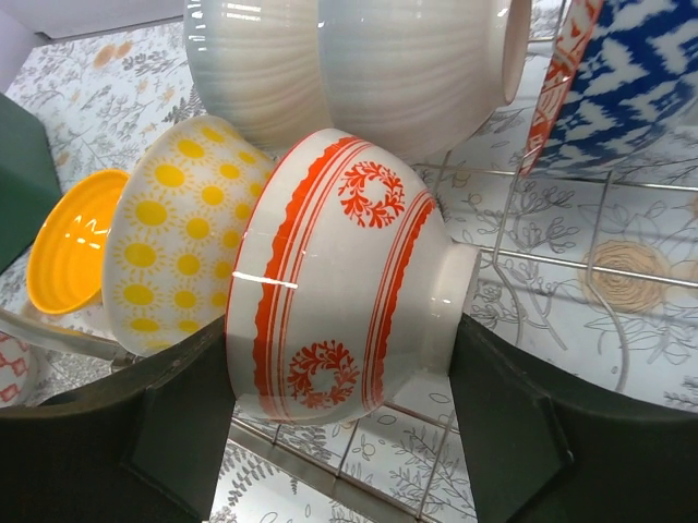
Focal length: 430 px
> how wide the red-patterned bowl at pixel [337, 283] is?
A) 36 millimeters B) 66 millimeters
B
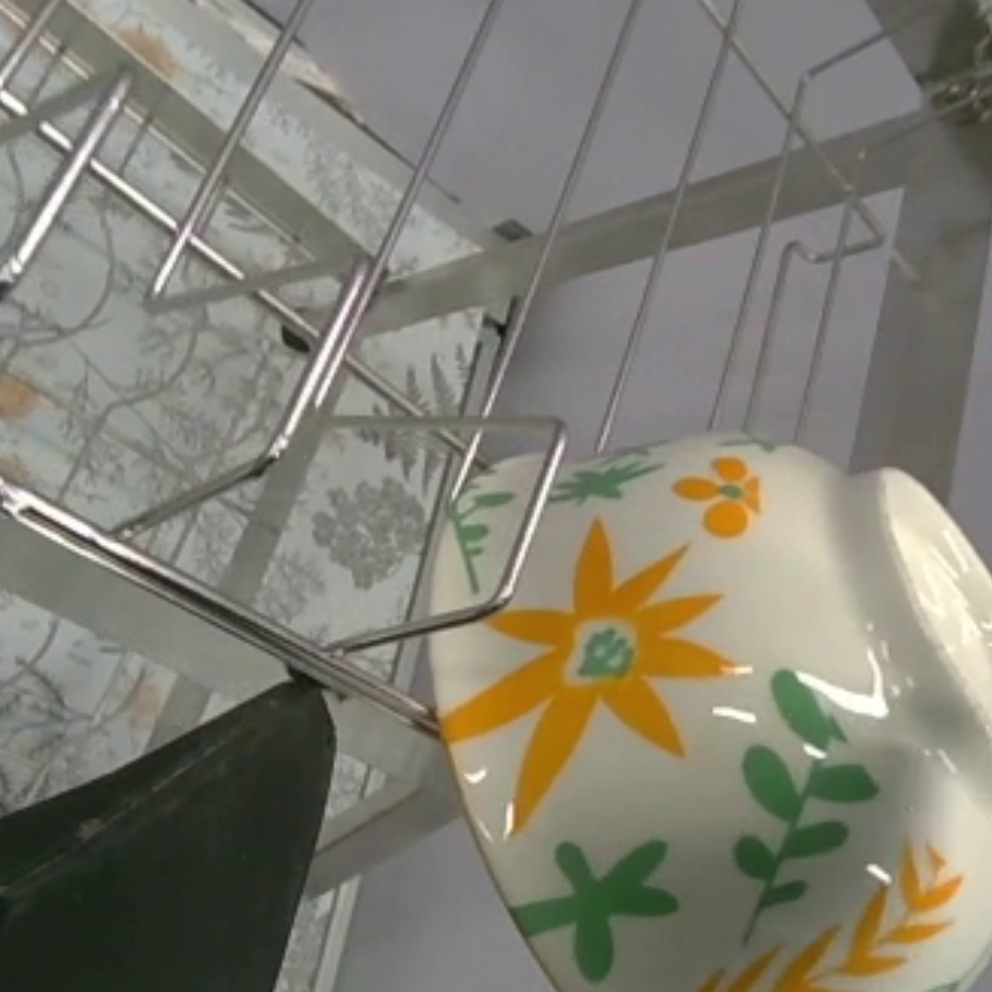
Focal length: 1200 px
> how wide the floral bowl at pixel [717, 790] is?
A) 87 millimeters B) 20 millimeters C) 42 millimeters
A
